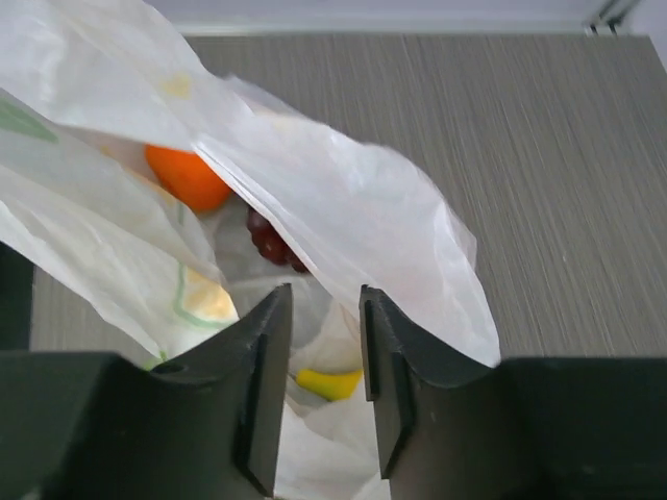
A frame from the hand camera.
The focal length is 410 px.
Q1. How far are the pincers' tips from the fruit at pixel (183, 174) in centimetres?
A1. About 19.3 cm from the fruit at pixel (183, 174).

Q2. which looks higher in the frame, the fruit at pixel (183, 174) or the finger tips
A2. In the frame, the fruit at pixel (183, 174) appears higher than the finger tips.

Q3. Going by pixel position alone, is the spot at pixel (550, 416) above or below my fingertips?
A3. In the camera image, the spot at pixel (550, 416) is below the fingertips.

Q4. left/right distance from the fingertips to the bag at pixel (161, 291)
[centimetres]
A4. 9.1 cm to the left, more or less.

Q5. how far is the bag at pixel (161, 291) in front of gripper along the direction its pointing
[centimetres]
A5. Still 4.1 cm.

